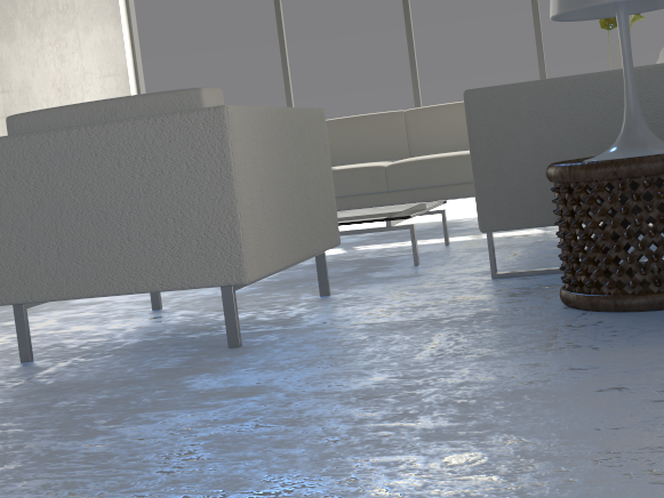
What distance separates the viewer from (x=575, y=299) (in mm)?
2434

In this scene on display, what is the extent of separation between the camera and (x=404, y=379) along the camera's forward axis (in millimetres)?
1945

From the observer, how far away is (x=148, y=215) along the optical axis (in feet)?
8.28

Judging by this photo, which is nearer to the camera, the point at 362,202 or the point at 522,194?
the point at 522,194

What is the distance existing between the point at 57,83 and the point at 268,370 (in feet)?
22.1

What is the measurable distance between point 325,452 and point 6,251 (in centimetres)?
143

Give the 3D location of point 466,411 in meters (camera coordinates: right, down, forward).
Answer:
(0.22, 0.26, 1.66)

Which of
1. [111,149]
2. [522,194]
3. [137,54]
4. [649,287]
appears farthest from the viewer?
[137,54]

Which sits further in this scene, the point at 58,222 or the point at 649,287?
the point at 58,222

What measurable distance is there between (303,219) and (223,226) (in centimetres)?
46

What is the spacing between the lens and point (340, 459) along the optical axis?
1.49 meters

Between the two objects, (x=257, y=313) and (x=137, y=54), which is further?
(x=137, y=54)

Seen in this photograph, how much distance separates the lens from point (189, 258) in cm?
251

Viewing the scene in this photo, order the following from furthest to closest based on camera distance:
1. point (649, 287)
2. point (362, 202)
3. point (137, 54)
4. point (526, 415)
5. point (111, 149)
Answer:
point (137, 54)
point (362, 202)
point (111, 149)
point (649, 287)
point (526, 415)

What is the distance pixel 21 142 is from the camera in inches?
102

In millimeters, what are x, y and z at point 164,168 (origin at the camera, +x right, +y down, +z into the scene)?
(-413, -199, 2495)

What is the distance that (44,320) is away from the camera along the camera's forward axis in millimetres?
3518

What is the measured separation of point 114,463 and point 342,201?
12.3 feet

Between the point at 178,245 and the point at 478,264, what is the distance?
1.38m

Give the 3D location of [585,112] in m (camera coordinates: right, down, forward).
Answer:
(0.75, -0.40, 2.95)

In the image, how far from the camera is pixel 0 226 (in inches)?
104

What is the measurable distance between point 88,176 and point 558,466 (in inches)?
62.7

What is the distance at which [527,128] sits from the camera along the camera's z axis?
3006 millimetres
